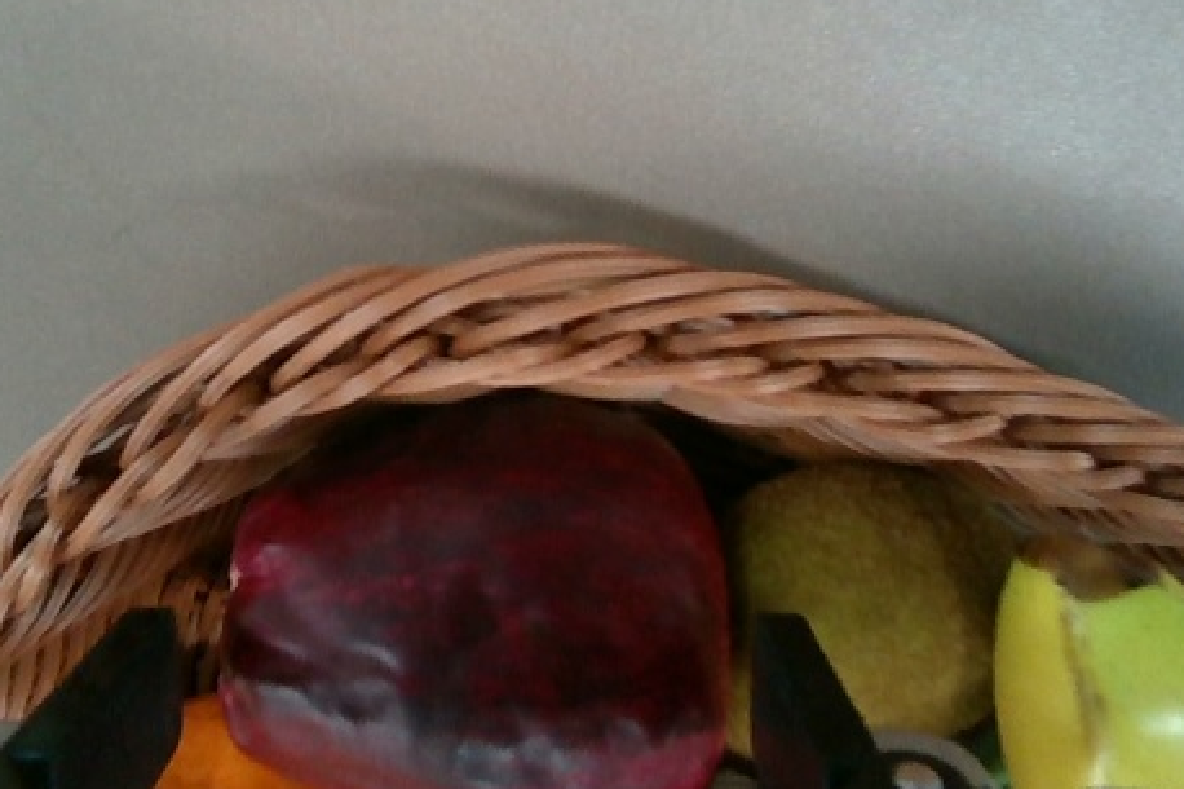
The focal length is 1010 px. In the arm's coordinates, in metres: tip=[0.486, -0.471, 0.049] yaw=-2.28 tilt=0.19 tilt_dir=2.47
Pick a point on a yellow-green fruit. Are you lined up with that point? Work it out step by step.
Yellow-green fruit: at (882, 570)
Where the gripper would land: (464, 672)
Error right in the picture ≈ 0.065 m
Error up in the picture ≈ 0.021 m
Picture right, in the arm's axes = (cos(yaw), sin(yaw)) = (cos(-2.28), sin(-2.28)) = (-0.651, -0.759)
Picture up, in the arm's axes = (-sin(yaw), cos(yaw)) = (0.759, -0.651)
Move = error right × picture right + error up × picture up = 0.065 × (-0.651, -0.759) + 0.021 × (0.759, -0.651) = (-0.026, -0.063) m
Goal = tip + move = (0.486, -0.471) + (-0.026, -0.063) = (0.460, -0.534) m
Length of the move = √((-0.026)² + (-0.063)²) = 0.068 m
Lined up (within 0.02 m)? 0.068 ≥ 0.02, so no
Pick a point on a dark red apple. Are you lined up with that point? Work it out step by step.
Dark red apple: at (469, 604)
Where the gripper would land: (464, 672)
Error right in the picture ≈ 0.003 m
Error up in the picture ≈ 0.027 m
Picture right, in the arm's axes = (cos(yaw), sin(yaw)) = (cos(-2.28), sin(-2.28)) = (-0.651, -0.759)
Picture up, in the arm's axes = (-sin(yaw), cos(yaw)) = (0.759, -0.651)
Move = error right × picture right + error up × picture up = 0.003 × (-0.651, -0.759) + 0.027 × (0.759, -0.651) = (0.019, -0.020) m
Goal = tip + move = (0.486, -0.471) + (0.019, -0.020) = (0.505, -0.491) m
Length of the move = √(0.019² + (-0.020)²) = 0.028 m
Lined up (within 0.02 m)? 0.028 ≥ 0.02, so no
